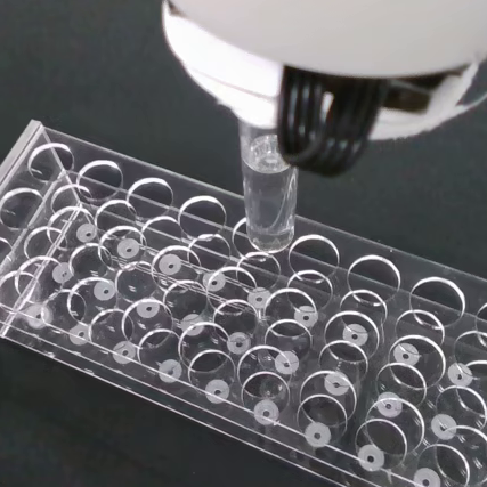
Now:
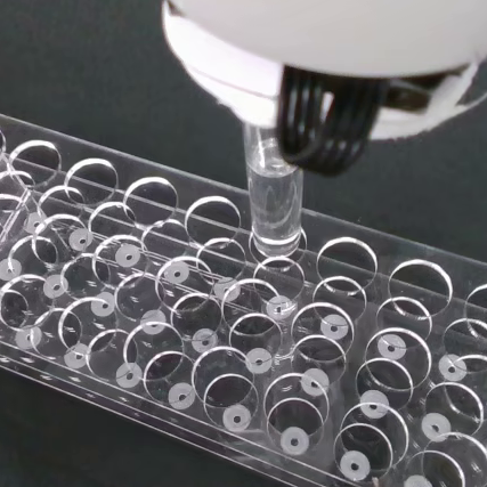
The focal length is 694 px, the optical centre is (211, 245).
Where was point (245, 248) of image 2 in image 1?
[280, 263]
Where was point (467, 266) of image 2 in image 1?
[478, 284]
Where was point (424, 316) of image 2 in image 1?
[439, 327]
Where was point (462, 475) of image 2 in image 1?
[467, 466]
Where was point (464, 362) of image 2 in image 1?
[471, 369]
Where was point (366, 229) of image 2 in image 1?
[390, 249]
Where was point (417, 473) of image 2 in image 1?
[427, 466]
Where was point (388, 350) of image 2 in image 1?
[403, 357]
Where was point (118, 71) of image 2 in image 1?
[162, 96]
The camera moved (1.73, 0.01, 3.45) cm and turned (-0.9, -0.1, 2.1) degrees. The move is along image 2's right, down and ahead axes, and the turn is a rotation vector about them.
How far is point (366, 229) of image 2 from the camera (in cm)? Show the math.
Match in image 1: (390, 249)
Lens distortion: small
With the camera's turn undone = (390, 249) rotated by (0.9, 0.1, -2.1) degrees = (391, 232)
Shift in x = 391 - 366 = 25 px
Pixels from centre = 391 - 211 = 180 px
Depth = (focal length · move right - pixels from centre · move ahead) / shift = (694 · 1.73 - 180 · 3.45) / 25 = (1200.62 - 621) / 25 = 579.62 / 25 = 23.2 cm
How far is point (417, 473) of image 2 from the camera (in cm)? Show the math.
Match in image 1: (427, 466)
Lens distortion: small
With the camera's turn undone = (427, 466) rotated by (0.9, 0.1, -2.1) degrees = (435, 446)
Shift in y = 446 - 473 = -27 px
Pixels from centre = 446 - 245 = 201 px
Depth = (focal length · move down - pixels from centre · move ahead) / shift = (694 · 0.01 - 201 · 3.45) / (-27) = (6.94 - 693.45) / (-27) = -686.51 / (-27) = 25.4 cm
